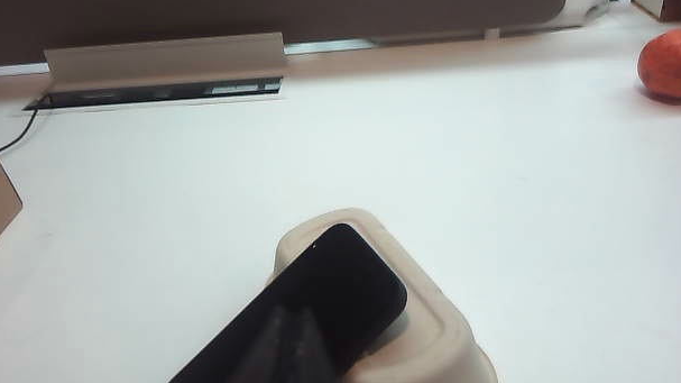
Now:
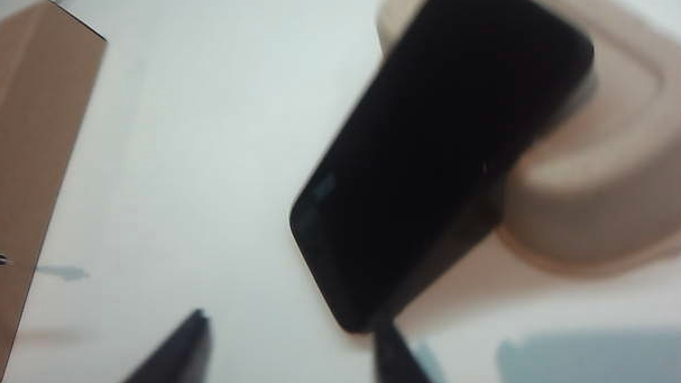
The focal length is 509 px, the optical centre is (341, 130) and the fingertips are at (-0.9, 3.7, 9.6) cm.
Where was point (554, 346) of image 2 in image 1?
out of view
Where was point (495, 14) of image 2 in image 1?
[355, 258]
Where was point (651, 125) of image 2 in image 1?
[433, 355]
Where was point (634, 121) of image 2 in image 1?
[424, 352]
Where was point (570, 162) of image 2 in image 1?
[384, 372]
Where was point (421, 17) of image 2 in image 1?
[310, 248]
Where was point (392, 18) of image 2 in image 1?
[288, 246]
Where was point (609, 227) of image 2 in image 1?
out of view
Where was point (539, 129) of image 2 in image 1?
[368, 346]
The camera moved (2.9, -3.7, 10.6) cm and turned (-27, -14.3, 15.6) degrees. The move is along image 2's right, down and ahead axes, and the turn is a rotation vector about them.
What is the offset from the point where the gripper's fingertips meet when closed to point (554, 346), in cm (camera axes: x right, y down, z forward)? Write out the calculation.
In image 1: out of view, so can't triangulate
Depth by eye ≈ 20.4 cm
Right of the camera = (x − centre x) × depth / focal length = (554 − 341) × 20.4 / 509 = 8.5 cm
Down from the camera = (y − centre y) × depth / focal length = (346 − 130) × 20.4 / 509 = 8.7 cm
Offset = (right, down, depth) − fingertips = (8.5, 8.7, 20.4) − (-0.9, 3.7, 9.6) = (9.4, 5.0, 10.8) cm
Would closing now pinch that exact spot? no
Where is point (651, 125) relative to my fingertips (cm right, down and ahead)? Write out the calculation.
In image 1: (433, 355)
Lens distortion: small
With the camera's turn undone = (433, 355) rotated by (27, 14.3, -15.6) degrees = (588, 61)
Parallax in y = 61 − 125 = -64 px
Pixels from centre = 61 − 130 = -69 px
Depth = (focal length × move down − pixels from centre × move ahead) / parallax = (509 × (-3.7) − (-69) × 10.6) / (-64) = (-1883.3 − (-731.4)) / (-64) = -1151.9 / (-64) = 18.0 cm
Right of the camera = (x − centre x) × depth / focal length = (651 − 341) × 18.0 / 509 = 11.0 cm
Down from the camera = (y − centre y) × depth / focal length = (125 − 130) × 18.0 / 509 = -0.2 cm
Offset = (right, down, depth) − fingertips = (11.0, -0.2, 18.0) − (-0.9, 3.7, 9.6) = (11.9, -3.9, 8.4) cm
Would closing now pinch that exact spot? no
